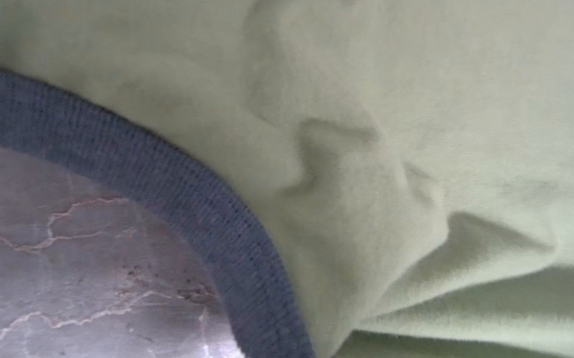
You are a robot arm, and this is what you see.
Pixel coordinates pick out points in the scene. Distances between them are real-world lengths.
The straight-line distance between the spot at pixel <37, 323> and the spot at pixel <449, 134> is 150 mm.
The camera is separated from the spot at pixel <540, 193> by 127 mm.
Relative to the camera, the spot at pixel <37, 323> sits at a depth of 106 mm.
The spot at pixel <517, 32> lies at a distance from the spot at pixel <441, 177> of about 58 mm.
